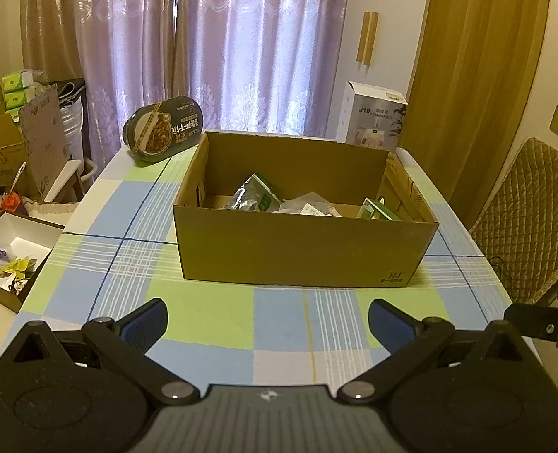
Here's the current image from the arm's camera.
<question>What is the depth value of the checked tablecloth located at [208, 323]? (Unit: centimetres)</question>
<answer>about 36.3 centimetres</answer>
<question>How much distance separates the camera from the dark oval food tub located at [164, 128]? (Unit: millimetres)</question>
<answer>about 632 millimetres</answer>
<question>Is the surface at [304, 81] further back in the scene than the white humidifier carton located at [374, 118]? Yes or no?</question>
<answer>yes</answer>
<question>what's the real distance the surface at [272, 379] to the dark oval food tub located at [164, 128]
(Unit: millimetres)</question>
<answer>about 560 millimetres</answer>
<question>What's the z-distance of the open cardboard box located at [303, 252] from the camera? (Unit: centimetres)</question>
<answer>about 38.3 centimetres</answer>
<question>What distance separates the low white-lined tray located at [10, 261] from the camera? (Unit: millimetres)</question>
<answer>about 645 millimetres</answer>
